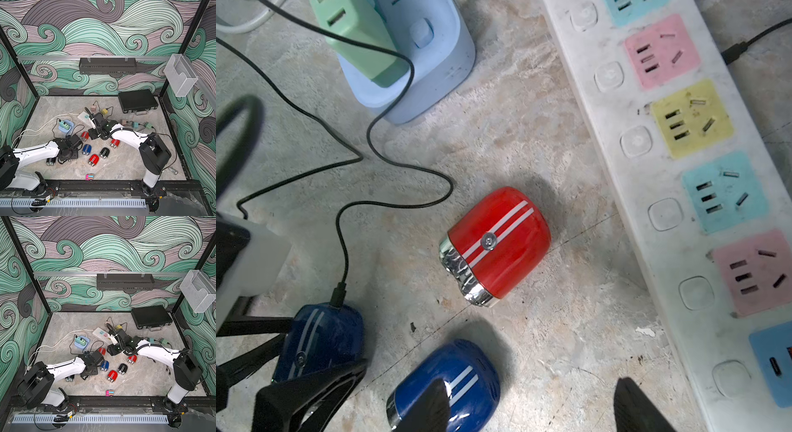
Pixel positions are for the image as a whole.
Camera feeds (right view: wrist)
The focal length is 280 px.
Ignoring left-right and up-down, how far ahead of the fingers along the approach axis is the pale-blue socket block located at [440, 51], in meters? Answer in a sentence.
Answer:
The gripper's remaining advance to be level with the pale-blue socket block located at [440, 51] is 0.168 m.
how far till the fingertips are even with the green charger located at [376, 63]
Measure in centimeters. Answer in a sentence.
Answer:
Depth-wise, along the approach, the green charger located at [376, 63] lies in front of the fingers by 14.5 cm.
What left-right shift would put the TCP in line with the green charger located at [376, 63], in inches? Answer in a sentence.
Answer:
The left-right offset of the green charger located at [376, 63] with respect to the end effector is 3.9 in left.
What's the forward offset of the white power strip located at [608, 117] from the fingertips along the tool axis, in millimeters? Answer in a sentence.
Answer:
Along the gripper's pointing direction, the white power strip located at [608, 117] lies ahead of the fingertips by 119 mm.
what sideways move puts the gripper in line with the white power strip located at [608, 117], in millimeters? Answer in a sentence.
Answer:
Lining my fingers up with the white power strip located at [608, 117] takes a sideways move of 48 mm right.
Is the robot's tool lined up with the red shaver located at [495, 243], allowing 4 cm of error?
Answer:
yep
